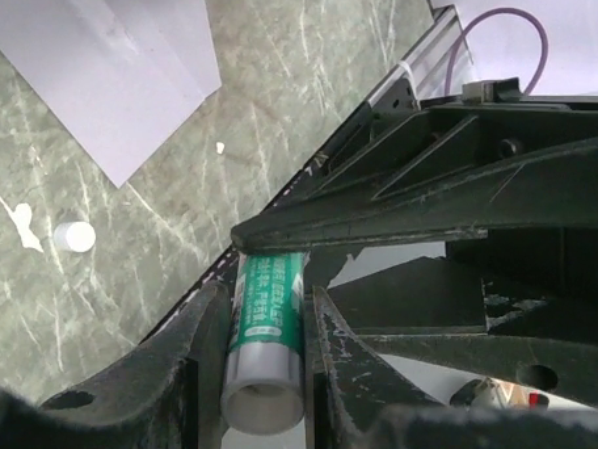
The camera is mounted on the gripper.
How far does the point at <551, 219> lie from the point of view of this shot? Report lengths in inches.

about 5.2 in

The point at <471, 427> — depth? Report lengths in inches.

about 1.3 in

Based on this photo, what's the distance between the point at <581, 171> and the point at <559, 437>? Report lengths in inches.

about 4.2 in

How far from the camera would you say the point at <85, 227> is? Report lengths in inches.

about 15.4 in

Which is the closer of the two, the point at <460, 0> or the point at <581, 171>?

the point at <581, 171>

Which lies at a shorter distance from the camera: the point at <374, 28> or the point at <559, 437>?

the point at <559, 437>

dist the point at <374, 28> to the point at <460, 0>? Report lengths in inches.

about 8.7 in

